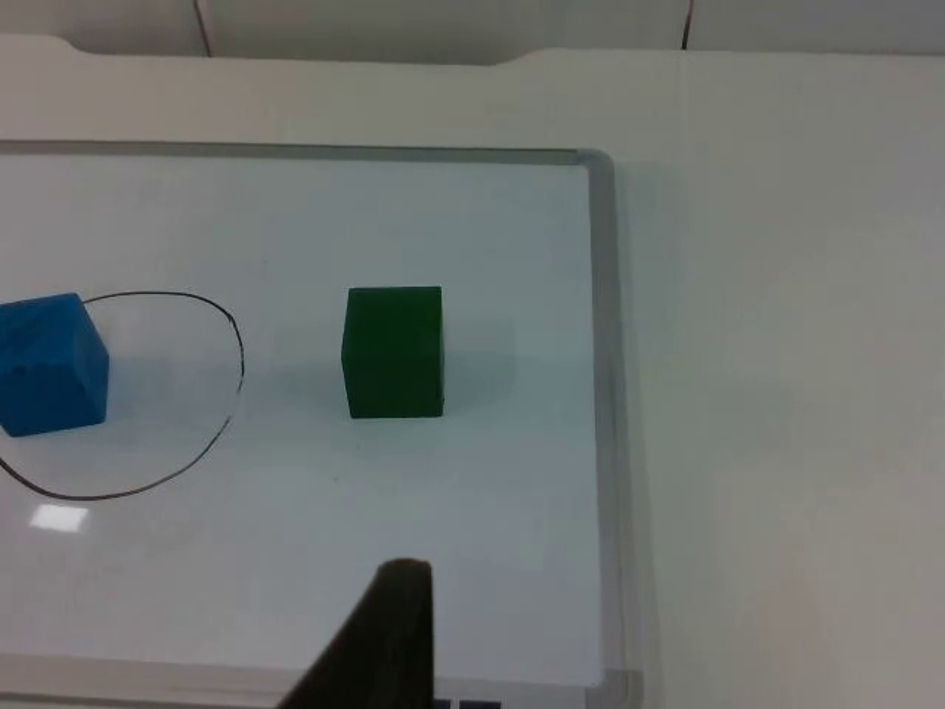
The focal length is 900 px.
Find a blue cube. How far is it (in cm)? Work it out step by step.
Pixel: (52, 365)
Edge pixels: (55, 296), (55, 430)
Size in the image = 430 - 296 = 134 px
True size: about 6.9 cm
Distance from the camera = focal length * true size / size in the image = 900 * 6.9 / 134 = 46.3 cm
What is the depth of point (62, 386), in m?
0.45
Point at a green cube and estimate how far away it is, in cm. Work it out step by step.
Pixel: (394, 353)
Edge pixels: (392, 287), (392, 417)
Size in the image = 417 - 287 = 130 px
True size: about 6.7 cm
Distance from the camera = focal length * true size / size in the image = 900 * 6.7 / 130 = 46.4 cm
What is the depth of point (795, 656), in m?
0.38
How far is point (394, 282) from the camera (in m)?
0.54
